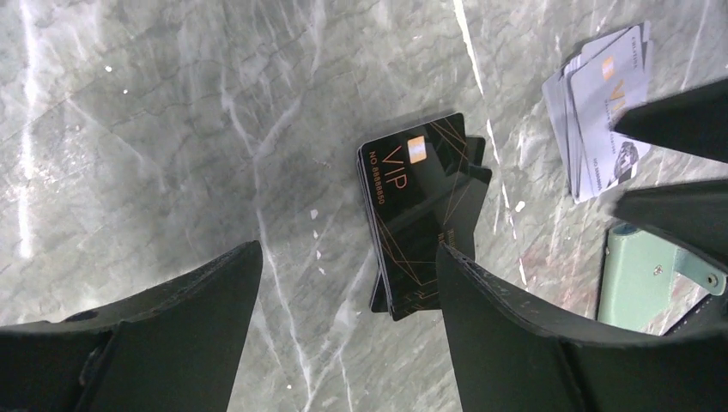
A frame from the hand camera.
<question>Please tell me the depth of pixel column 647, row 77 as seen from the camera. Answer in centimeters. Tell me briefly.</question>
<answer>The camera sees pixel column 647, row 77 at a depth of 21.8 centimeters.</answer>
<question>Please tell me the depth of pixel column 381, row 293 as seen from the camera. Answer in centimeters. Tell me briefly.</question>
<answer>The camera sees pixel column 381, row 293 at a depth of 19.4 centimeters.</answer>
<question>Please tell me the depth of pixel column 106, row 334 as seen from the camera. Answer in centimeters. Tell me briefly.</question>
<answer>The camera sees pixel column 106, row 334 at a depth of 6.0 centimeters.</answer>
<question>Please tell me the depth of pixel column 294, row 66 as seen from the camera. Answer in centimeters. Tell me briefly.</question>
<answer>The camera sees pixel column 294, row 66 at a depth of 14.2 centimeters.</answer>
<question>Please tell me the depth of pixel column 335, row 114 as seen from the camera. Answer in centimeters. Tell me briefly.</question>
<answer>The camera sees pixel column 335, row 114 at a depth of 15.4 centimeters.</answer>
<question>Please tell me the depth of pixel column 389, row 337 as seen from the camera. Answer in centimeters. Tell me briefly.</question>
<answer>The camera sees pixel column 389, row 337 at a depth of 21.0 centimeters.</answer>
